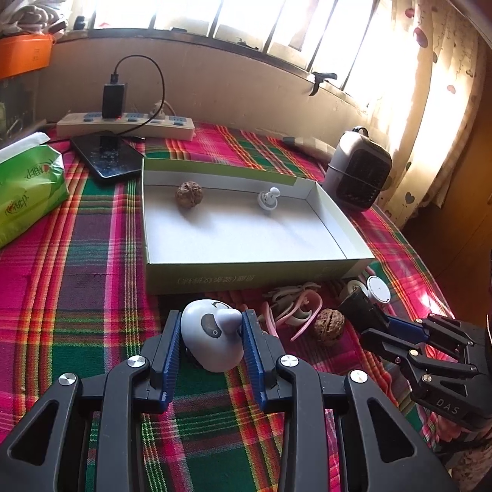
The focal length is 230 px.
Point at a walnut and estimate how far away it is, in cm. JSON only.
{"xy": [189, 195], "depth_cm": 22.4}
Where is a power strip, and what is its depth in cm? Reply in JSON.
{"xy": [75, 123], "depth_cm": 30.3}
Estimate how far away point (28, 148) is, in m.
0.14
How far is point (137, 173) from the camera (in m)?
0.26
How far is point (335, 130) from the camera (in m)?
0.58
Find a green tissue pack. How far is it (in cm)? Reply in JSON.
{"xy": [31, 171], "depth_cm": 16.3}
